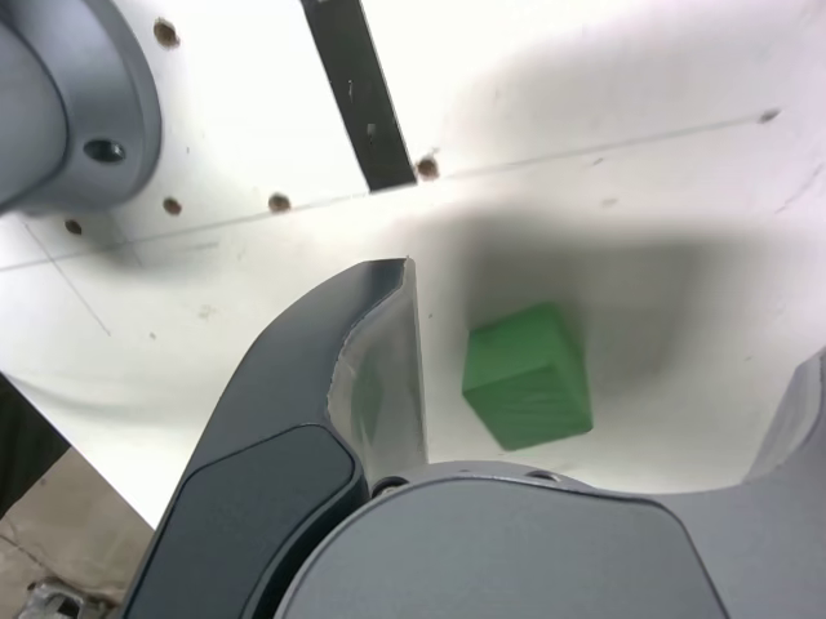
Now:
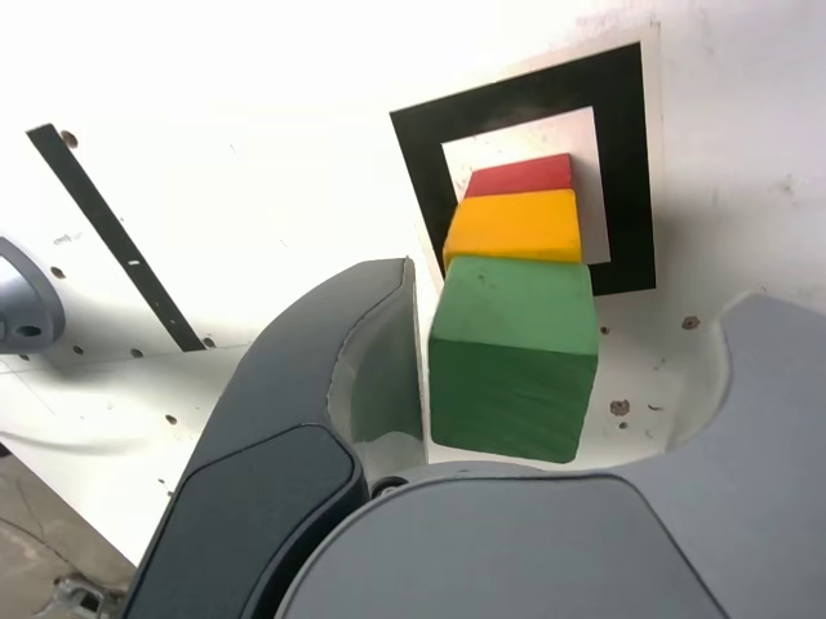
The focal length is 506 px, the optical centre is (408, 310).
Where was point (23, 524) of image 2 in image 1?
out of view
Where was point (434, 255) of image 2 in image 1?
out of view
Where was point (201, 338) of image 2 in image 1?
[413, 161]
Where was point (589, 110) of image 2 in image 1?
out of view
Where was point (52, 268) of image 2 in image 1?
[157, 26]
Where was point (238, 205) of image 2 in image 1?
out of view
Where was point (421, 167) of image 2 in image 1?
out of view
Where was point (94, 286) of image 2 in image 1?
[231, 64]
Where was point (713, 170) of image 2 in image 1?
out of view
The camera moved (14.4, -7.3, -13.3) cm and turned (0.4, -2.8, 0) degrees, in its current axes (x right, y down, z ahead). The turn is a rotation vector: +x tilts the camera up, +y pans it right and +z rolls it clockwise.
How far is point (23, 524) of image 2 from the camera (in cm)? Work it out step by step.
Same point in image 1: out of view, so can't triangulate
Depth by eye ~ 241.3 cm
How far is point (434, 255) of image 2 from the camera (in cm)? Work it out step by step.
Same point in image 1: out of view, so can't triangulate
Depth by eye ~ 24.8 cm
